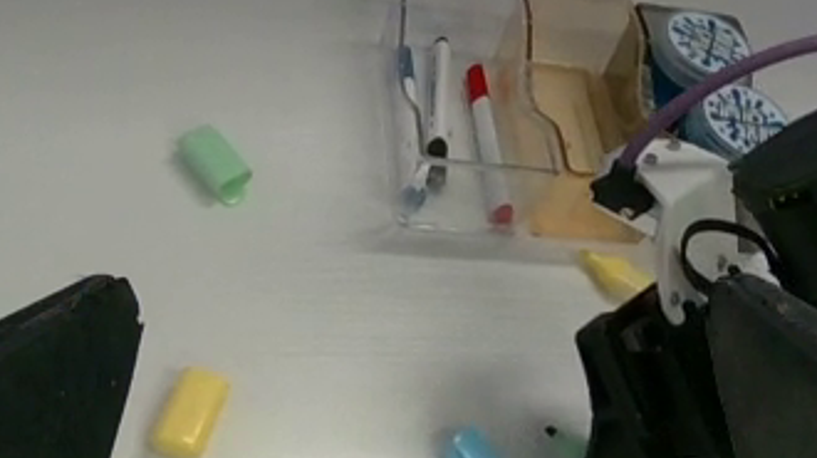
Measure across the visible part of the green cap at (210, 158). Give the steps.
Physical size ~ 4.5 cm
Opposite edges: (188, 134), (243, 194)
Apparent size = sqrt((243 - 188)**2 + (194 - 134)**2) = 81 px
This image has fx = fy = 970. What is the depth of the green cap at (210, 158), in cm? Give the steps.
Distance from the camera = focal length * physical size / apparent size = 970 * 4.5 / 81 = 53.9 cm
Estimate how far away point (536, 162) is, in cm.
58.9
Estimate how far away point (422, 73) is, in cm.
63.5
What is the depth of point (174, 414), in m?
0.43
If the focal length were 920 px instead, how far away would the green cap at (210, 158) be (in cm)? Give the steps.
Distance from the camera = focal length * physical size / apparent size = 920 * 4.5 / 81 = 51.1 cm
